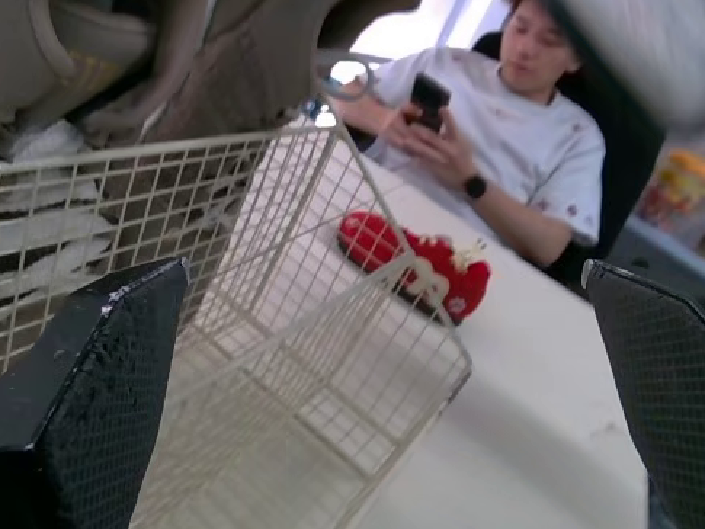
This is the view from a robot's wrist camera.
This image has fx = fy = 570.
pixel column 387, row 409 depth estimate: 434 millimeters
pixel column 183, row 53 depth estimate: 180 millimeters
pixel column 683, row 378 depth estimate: 76 millimeters
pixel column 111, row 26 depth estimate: 158 millimeters
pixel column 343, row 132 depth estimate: 325 millimeters
